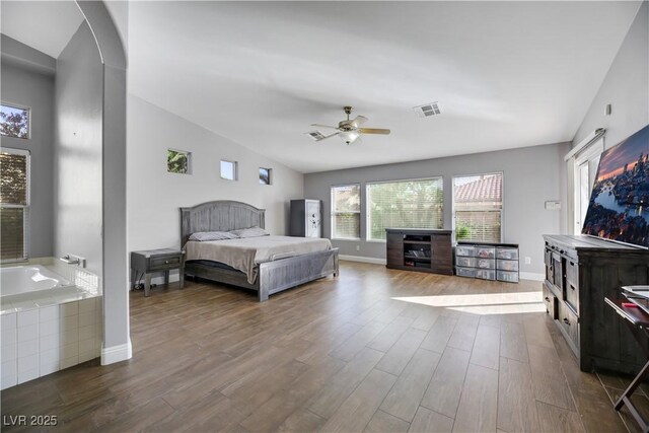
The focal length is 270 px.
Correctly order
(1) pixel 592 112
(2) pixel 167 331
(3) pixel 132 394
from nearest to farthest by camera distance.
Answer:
(3) pixel 132 394, (2) pixel 167 331, (1) pixel 592 112

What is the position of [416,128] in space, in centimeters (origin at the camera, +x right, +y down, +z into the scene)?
(154, -148, 458)

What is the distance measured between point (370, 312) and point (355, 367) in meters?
1.26

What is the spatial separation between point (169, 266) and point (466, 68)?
16.0ft

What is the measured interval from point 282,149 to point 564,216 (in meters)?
5.54

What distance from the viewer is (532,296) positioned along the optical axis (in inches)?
158

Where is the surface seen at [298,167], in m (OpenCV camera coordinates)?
(-0.72, -1.35, 7.60)

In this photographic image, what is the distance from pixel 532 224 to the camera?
16.5ft

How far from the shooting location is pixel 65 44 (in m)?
3.44

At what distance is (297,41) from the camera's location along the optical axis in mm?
2742

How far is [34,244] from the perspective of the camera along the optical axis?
3674mm

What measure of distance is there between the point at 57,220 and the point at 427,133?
18.5 ft

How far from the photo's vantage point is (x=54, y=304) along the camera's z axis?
212 cm

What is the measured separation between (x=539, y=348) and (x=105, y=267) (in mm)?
3805

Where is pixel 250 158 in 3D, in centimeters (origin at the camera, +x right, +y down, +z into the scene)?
(-175, -138, 653)

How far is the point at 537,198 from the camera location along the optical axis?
4.98m

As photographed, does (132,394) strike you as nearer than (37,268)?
Yes

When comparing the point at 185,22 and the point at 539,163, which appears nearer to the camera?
the point at 185,22

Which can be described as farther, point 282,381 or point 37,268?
point 37,268

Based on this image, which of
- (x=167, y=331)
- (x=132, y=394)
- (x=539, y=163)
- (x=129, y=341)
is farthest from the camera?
(x=539, y=163)

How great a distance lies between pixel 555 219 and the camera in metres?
4.86

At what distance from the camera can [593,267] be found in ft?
6.87

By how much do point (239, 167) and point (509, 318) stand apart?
560 centimetres
